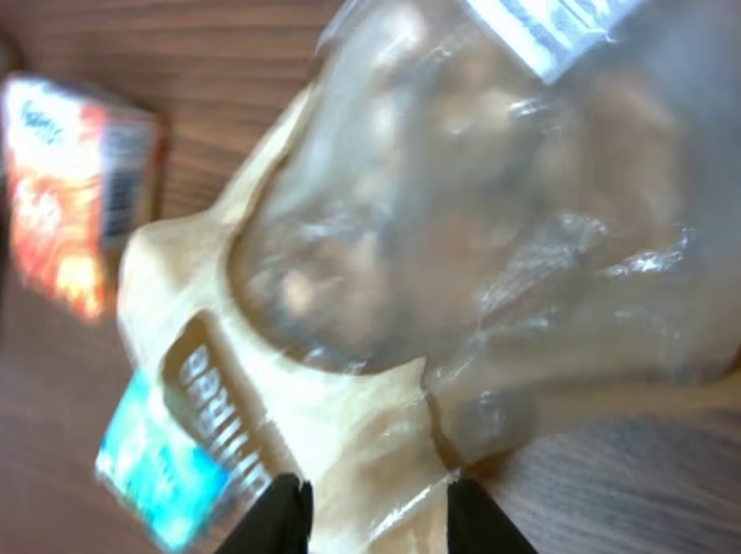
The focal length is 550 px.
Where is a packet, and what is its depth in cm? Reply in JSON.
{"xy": [82, 138], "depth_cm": 17.7}
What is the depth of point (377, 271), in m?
0.160
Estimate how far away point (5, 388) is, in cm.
29.6
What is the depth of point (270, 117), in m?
0.175
